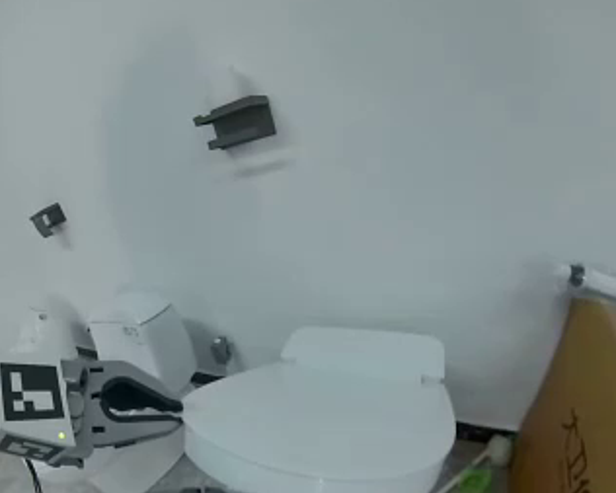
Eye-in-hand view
In this image, the depth of the spot at 373,197 is roughly 78.5cm.
In this image, the depth of the spot at 410,232 is roughly 78.5cm.
In this image, the depth of the tank at 363,359 is roughly 70.5cm.
